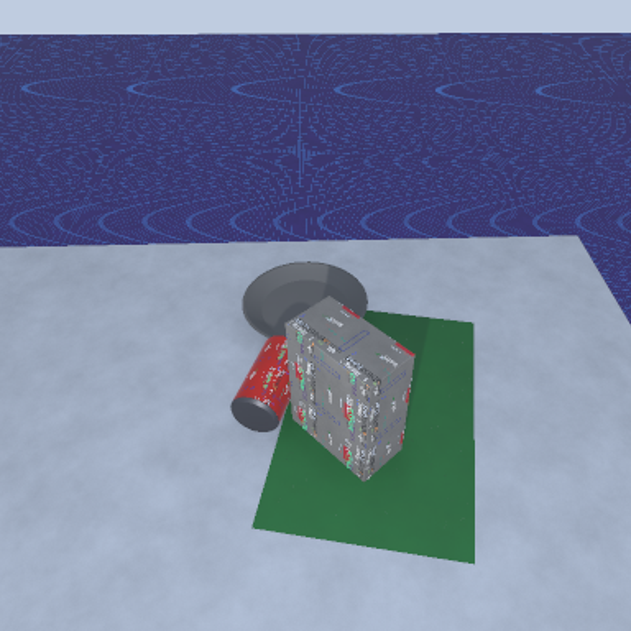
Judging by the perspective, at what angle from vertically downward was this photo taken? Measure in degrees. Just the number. 47
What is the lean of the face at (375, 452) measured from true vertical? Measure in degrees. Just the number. 0
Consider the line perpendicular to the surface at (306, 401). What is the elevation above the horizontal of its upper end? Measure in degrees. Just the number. 0
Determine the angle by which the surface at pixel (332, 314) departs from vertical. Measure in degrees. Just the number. 90
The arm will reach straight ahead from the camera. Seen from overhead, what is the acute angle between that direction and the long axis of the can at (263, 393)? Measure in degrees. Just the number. 20
